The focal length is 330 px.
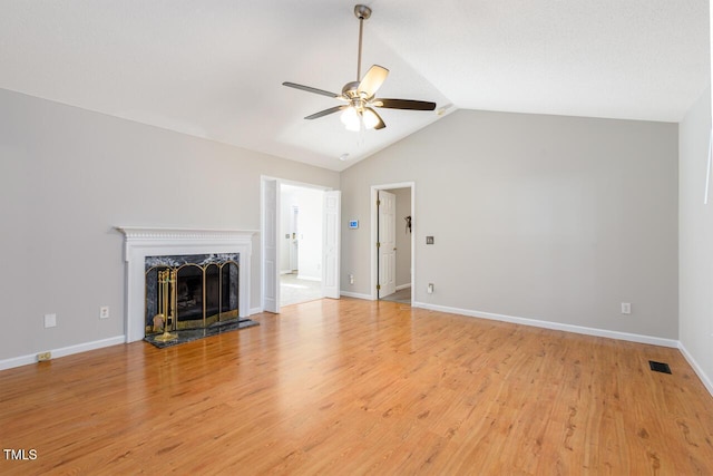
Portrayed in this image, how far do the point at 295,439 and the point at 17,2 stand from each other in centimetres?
353

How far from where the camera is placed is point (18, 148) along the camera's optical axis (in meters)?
3.13

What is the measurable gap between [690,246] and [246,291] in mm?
5439

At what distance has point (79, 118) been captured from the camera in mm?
3486

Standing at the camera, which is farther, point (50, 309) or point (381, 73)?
point (50, 309)

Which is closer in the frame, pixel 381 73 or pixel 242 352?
pixel 381 73

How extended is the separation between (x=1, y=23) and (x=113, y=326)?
2.91 meters

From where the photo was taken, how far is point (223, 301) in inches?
190

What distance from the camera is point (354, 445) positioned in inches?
80.0

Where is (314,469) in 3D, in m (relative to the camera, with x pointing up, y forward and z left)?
(-1.27, 1.81, 0.23)

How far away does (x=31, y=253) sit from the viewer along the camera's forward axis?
126 inches

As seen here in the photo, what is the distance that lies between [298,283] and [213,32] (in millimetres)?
6382

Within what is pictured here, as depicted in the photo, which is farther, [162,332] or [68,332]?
[162,332]

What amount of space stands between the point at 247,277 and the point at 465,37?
4.17 metres

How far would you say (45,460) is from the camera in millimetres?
1873

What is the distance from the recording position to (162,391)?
8.85ft

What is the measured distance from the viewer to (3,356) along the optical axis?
306 cm

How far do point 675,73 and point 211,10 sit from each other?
12.4 feet

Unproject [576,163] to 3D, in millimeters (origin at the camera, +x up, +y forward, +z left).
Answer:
(985, 4359, -2903)

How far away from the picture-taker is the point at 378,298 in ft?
21.3

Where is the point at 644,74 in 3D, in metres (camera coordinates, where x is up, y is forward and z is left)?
(1.39, 2.81, -2.45)

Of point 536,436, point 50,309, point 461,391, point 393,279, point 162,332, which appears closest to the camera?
point 536,436

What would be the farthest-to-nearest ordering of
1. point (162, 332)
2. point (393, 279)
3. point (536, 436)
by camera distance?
point (393, 279), point (162, 332), point (536, 436)
